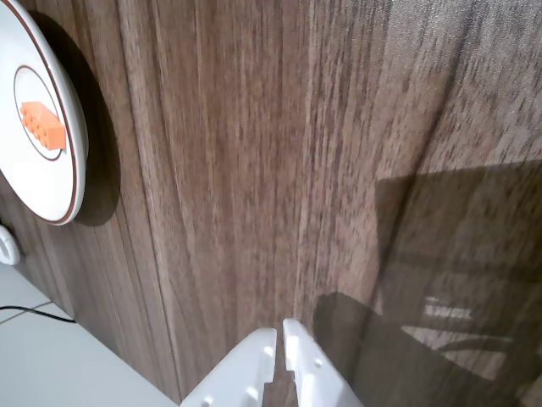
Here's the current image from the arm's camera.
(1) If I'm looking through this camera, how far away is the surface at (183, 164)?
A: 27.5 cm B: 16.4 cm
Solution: B: 16.4 cm
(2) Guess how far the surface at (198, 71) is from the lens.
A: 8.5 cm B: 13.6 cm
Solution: B: 13.6 cm
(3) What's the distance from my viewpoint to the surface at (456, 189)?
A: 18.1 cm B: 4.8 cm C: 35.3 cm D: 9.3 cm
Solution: D: 9.3 cm
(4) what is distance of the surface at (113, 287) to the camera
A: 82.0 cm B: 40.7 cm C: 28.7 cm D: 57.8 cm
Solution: C: 28.7 cm
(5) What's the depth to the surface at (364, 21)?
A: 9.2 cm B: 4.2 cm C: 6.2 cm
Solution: A: 9.2 cm
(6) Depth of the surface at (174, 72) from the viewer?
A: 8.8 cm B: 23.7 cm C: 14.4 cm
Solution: C: 14.4 cm
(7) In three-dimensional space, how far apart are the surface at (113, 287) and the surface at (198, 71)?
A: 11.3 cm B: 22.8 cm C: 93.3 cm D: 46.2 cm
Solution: B: 22.8 cm
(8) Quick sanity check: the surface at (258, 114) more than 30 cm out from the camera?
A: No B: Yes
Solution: A: No
